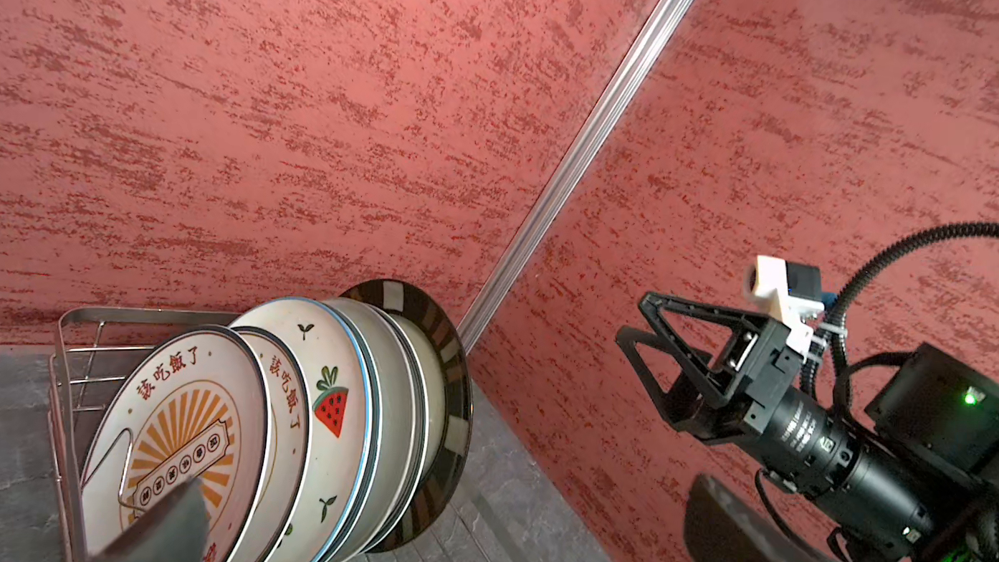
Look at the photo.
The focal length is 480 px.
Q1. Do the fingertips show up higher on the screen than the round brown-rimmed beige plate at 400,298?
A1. No.

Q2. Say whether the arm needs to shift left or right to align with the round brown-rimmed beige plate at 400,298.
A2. Left.

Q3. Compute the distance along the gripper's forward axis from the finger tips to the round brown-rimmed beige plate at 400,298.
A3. 32.6 cm.

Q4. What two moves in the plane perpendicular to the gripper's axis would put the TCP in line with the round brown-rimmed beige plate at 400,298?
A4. Left by 4.2 cm, down by 18.0 cm.

